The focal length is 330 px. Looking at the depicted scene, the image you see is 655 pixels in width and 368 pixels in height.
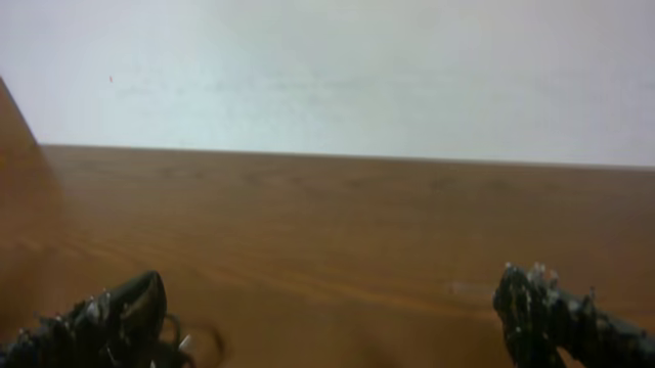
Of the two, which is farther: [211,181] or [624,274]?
[211,181]

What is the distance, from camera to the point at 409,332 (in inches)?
12.06

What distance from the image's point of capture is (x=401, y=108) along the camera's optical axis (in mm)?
585

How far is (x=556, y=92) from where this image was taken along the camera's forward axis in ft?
1.670

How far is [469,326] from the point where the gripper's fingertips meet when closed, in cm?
26.9

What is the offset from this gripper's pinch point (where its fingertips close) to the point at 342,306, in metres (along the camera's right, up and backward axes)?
(0.019, -0.092, -0.246)

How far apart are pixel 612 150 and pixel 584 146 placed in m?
0.039

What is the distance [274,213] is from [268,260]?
4.15 inches

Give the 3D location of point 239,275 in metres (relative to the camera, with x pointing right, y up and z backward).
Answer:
(-0.100, -0.110, -0.394)

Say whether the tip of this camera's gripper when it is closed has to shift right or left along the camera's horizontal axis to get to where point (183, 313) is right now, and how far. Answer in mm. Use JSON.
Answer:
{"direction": "left", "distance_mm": 150}

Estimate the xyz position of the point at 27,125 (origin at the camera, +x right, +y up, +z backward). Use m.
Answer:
(-0.793, 0.153, -0.877)

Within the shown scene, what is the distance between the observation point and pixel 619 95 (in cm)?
48.8

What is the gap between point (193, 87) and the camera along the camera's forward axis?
0.683 metres

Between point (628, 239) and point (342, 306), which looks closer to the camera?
point (342, 306)

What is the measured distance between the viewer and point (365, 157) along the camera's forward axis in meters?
0.643

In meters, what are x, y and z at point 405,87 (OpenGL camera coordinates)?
(0.139, 0.163, -0.567)

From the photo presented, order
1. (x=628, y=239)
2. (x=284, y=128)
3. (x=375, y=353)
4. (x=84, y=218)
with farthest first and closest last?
(x=284, y=128)
(x=84, y=218)
(x=628, y=239)
(x=375, y=353)

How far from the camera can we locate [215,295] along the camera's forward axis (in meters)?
0.369

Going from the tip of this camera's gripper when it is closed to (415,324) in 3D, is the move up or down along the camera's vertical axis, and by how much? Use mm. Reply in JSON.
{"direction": "down", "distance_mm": 100}

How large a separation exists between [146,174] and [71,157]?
279mm

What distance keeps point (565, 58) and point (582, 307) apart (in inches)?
22.00

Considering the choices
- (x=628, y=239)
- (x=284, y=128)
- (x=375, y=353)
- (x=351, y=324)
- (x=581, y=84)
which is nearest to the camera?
(x=375, y=353)

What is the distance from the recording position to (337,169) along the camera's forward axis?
2.017 ft

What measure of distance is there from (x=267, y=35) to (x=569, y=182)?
0.552 m

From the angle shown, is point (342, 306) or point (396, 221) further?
point (396, 221)

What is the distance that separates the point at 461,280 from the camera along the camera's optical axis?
1.169 feet

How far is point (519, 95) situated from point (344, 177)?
0.310 meters
